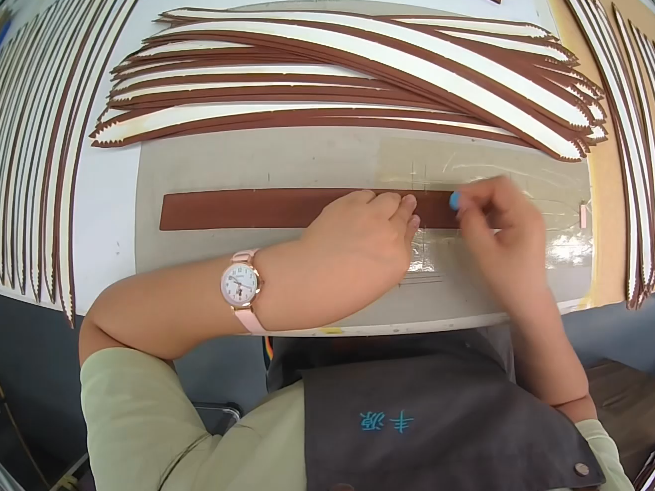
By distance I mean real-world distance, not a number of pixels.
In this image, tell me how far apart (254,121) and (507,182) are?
0.23 m

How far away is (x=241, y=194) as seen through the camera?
28.3cm

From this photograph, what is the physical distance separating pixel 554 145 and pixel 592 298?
0.21m

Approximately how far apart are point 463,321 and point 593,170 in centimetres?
27.5

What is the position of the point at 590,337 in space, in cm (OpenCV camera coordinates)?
(124.1, 46.6, 102.1)

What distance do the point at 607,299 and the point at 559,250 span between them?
0.13 m

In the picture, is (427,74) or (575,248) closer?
(427,74)

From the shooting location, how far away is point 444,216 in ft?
0.93

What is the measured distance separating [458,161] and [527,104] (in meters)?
0.10

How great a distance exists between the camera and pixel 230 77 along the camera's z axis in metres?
0.25

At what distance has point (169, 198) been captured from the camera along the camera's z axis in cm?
28.0

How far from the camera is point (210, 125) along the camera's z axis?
0.28 m

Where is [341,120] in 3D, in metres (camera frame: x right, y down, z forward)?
(0.011, -0.121, 0.281)

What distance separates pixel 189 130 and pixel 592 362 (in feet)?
6.07

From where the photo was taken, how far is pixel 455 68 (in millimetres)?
241

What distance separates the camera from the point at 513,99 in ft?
0.81

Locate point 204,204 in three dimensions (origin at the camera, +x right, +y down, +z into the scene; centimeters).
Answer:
(-12.1, -3.9, 28.1)

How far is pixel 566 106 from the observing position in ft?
0.79

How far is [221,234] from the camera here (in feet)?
0.93
